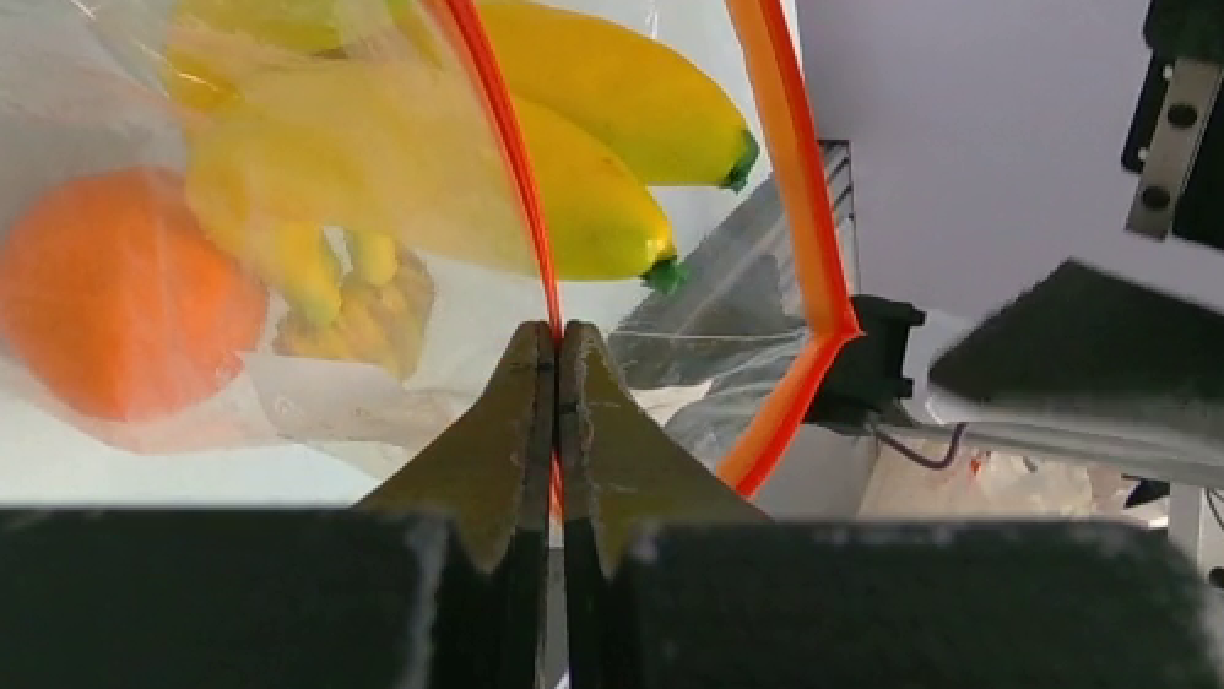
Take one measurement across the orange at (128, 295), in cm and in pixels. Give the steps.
Actual size ~ 6.8 cm
Edge pixels: (34, 373), (205, 233)
Apparent size = sqrt((205 - 34)**2 + (373 - 233)**2) = 221 px
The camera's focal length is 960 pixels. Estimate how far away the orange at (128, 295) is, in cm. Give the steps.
Depth = focal length * actual size / apparent size = 960 * 6.8 / 221 = 29.5 cm
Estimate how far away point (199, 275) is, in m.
0.292
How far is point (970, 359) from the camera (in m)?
0.182
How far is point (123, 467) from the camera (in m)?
0.327
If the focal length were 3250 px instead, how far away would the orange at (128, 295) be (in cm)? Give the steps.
Depth = focal length * actual size / apparent size = 3250 * 6.8 / 221 = 100.0 cm
